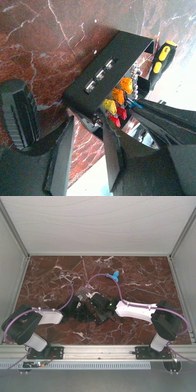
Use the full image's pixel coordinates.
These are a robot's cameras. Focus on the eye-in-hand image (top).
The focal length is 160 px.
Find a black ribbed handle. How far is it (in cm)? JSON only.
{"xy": [19, 114], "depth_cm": 8.5}
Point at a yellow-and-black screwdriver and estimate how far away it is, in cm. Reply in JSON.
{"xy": [162, 59], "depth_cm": 24.3}
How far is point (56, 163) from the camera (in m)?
0.079
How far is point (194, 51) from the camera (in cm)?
53.6
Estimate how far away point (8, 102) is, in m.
0.078
